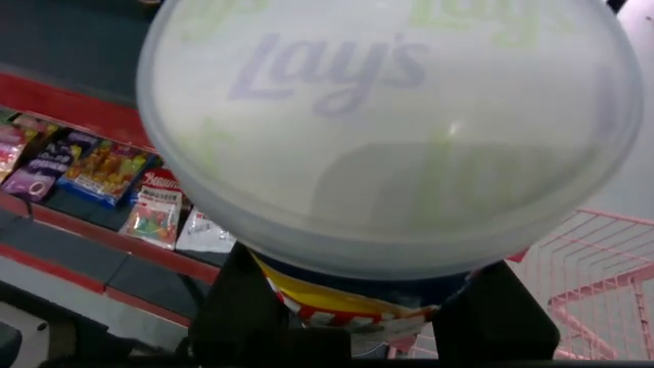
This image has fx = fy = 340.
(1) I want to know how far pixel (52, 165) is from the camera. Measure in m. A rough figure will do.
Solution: The depth is 0.79 m.
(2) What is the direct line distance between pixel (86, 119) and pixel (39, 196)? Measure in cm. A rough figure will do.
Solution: approx 56 cm
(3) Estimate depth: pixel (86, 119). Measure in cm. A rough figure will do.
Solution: About 35 cm from the camera.
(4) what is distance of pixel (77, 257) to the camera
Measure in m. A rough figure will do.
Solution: Approximately 1.10 m.
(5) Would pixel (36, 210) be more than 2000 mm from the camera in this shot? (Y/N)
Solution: N
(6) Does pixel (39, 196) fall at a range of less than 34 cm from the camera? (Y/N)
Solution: N
